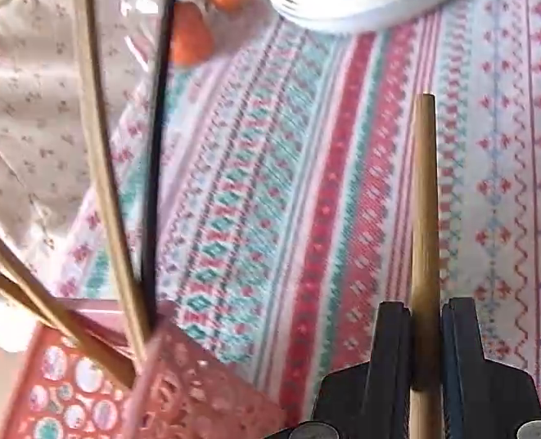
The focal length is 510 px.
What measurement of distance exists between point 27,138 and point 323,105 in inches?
18.49

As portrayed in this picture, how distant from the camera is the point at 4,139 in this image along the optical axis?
0.70 m

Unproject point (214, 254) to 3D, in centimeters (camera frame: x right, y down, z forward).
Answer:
(-3.4, 2.1, 36.1)

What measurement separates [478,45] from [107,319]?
0.28m

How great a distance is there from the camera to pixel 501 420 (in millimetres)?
79

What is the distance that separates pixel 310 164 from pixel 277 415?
0.519 feet

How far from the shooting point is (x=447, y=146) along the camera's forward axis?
32.4 cm

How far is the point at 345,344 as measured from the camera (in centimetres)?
28.6

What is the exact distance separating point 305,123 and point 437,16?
122 millimetres

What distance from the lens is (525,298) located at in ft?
0.83

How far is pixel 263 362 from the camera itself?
0.992ft

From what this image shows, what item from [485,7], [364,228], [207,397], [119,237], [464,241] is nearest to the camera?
[119,237]

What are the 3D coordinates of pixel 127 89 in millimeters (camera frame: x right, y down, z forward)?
(-178, -151, 707)

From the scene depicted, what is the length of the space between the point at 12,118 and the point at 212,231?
1.461ft

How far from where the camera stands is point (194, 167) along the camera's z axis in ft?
1.36

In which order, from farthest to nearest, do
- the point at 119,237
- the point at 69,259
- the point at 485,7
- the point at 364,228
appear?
the point at 69,259 > the point at 485,7 > the point at 364,228 > the point at 119,237

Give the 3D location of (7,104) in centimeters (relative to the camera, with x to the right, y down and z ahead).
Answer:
(-32.7, -12.7, 67.6)

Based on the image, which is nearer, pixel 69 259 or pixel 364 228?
pixel 364 228

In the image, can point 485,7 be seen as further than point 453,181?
Yes

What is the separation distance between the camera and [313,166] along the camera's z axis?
36.4 cm

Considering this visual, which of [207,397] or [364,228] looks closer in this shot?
[207,397]

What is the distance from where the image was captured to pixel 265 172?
38.0cm

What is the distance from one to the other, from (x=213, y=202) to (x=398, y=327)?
0.933ft
